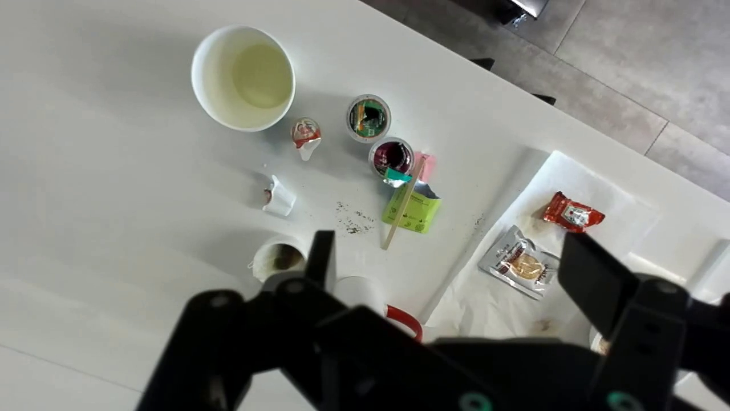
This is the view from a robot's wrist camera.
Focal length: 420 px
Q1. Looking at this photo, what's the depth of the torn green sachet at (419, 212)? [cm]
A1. 50.1 centimeters.

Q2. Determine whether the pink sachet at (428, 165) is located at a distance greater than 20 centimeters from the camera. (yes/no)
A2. Yes.

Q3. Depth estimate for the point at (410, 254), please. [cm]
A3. 54.0 centimeters.

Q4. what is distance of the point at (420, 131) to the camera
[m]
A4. 0.489 meters.

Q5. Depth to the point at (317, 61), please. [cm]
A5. 46.0 centimeters.

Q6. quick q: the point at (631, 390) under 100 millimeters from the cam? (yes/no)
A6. Yes.

